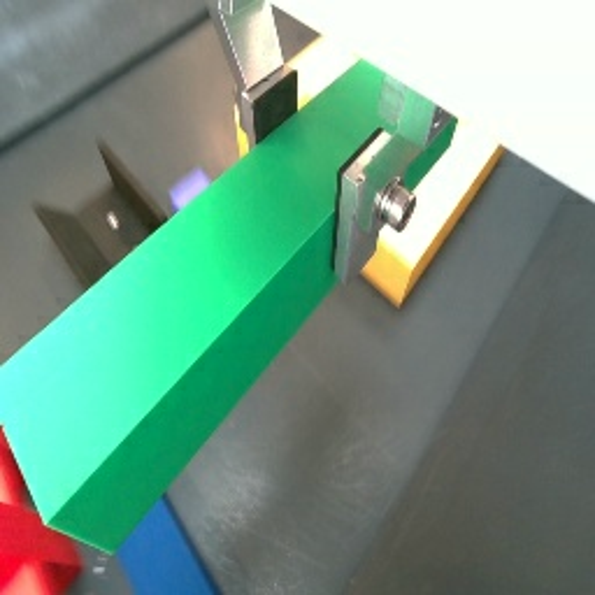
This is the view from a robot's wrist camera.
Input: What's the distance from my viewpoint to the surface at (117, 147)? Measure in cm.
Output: 45.6 cm
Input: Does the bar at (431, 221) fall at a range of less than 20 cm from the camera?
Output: no
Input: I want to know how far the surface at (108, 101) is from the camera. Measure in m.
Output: 0.494 m
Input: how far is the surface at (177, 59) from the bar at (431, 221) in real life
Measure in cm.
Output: 41.8 cm
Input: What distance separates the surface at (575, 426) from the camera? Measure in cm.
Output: 23.3 cm
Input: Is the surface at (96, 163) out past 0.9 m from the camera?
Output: no
